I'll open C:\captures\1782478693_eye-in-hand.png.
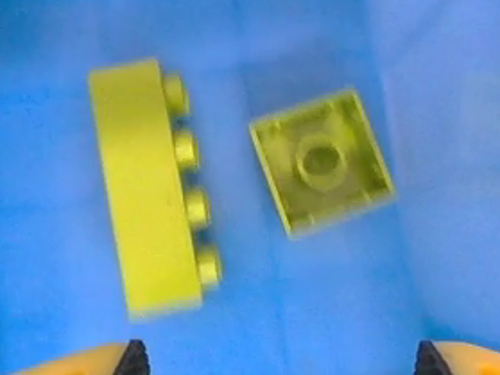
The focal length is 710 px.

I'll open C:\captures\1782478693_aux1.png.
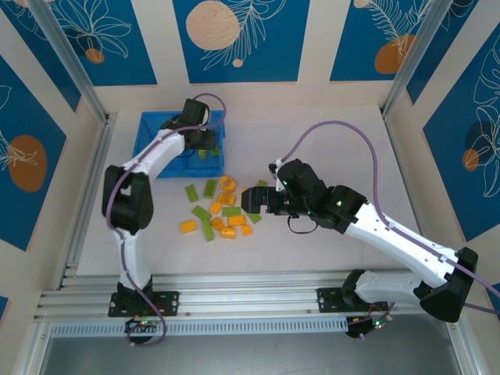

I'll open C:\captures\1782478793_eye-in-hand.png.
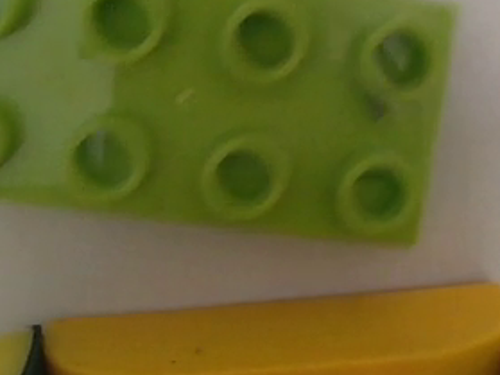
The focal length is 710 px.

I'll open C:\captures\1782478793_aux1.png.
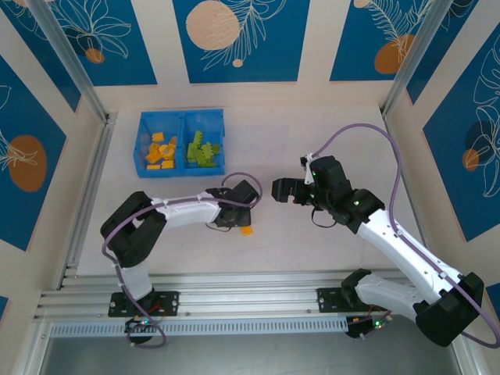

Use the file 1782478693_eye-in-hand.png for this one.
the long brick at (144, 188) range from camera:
7in
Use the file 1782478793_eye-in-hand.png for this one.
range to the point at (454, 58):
4in
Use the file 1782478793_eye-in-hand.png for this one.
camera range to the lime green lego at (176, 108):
3in
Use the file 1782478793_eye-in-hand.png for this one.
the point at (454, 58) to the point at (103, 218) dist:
2in
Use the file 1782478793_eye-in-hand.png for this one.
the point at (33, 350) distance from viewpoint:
4in
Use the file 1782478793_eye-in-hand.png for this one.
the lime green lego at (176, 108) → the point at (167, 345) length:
1in
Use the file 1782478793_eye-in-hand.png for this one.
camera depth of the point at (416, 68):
3in
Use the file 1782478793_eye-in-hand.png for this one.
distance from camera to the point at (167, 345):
3in
